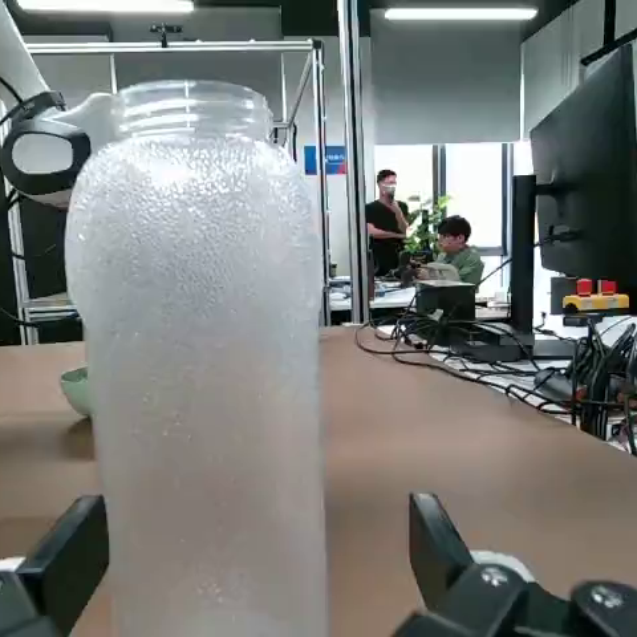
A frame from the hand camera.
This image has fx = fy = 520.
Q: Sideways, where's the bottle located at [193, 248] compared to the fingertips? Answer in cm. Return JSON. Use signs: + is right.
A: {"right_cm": -2.0}
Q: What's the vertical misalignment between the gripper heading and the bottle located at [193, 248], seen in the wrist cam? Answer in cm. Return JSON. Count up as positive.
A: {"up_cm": 7.6}
